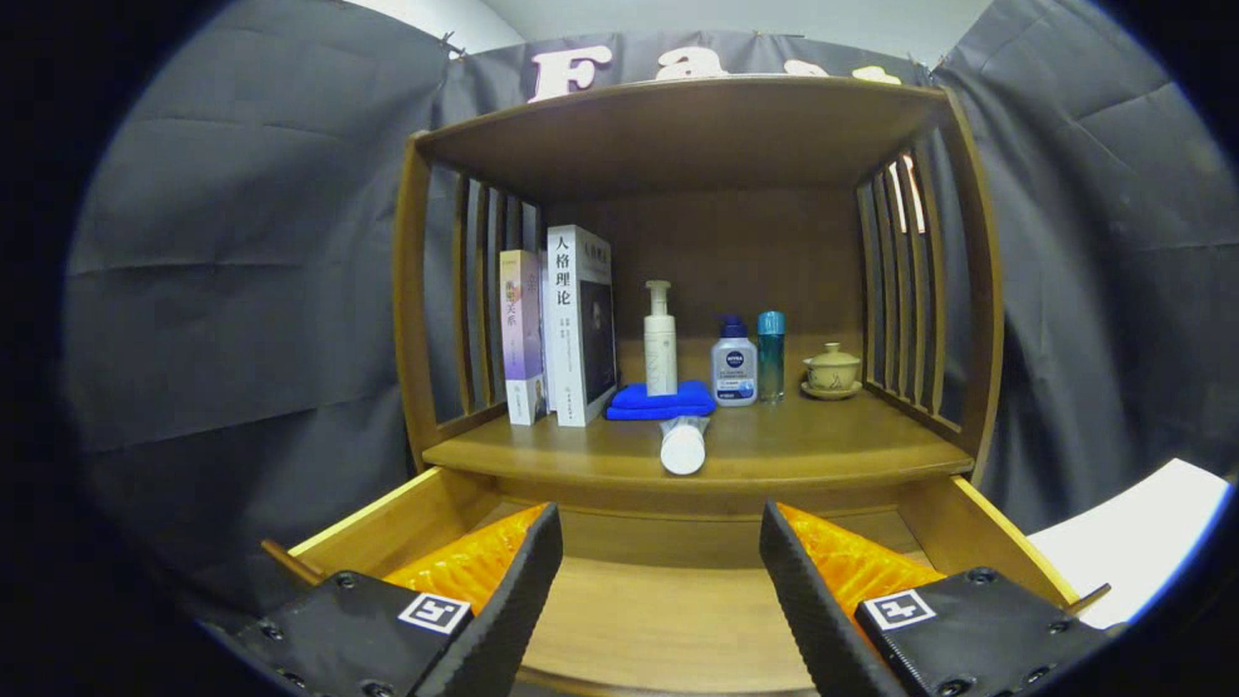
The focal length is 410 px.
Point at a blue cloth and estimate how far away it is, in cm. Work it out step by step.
Position in the image: (632, 405)
Endpoints: (608, 403), (712, 398)
Size in pixels = √((712 - 608)² + (403 - 398)²) = 104 px
True size ≈ 12.9 cm
Depth = focal length × true size / size in pixels = 410 × 12.9 / 104 = 50.9 cm
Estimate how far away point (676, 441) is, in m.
0.32
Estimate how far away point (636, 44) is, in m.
1.12
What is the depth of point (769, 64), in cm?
113.5
